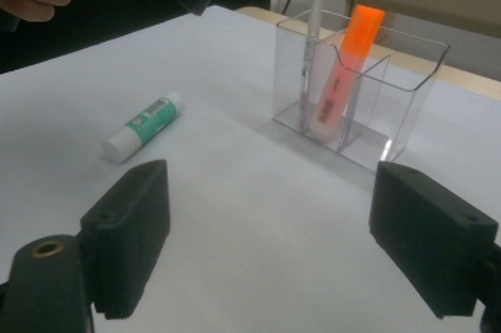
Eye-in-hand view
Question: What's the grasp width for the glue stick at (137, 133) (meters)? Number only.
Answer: 0.025

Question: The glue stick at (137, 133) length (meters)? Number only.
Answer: 0.097

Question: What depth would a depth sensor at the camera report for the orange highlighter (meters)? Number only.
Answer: 0.262

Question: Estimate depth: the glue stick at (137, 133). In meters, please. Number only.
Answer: 0.298

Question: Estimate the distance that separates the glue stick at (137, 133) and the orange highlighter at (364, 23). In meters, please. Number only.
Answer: 0.221

